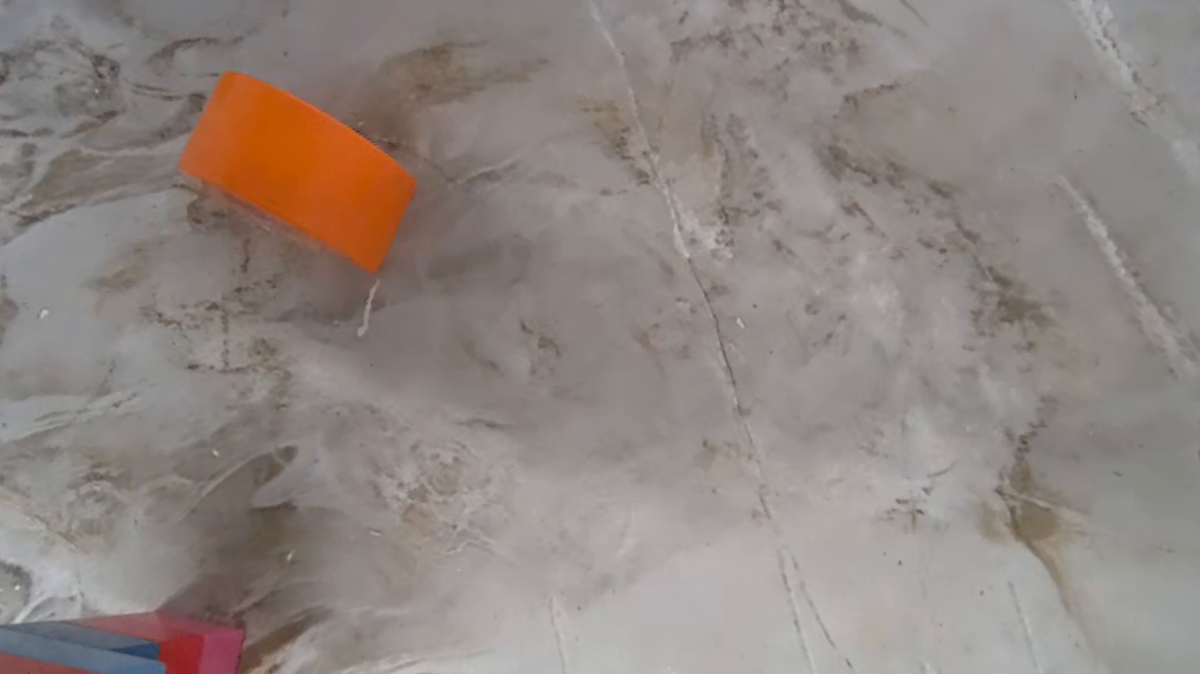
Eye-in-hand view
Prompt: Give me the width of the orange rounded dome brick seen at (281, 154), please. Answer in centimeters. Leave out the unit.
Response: 3.1

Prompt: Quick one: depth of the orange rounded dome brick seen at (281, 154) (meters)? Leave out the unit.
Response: 0.249

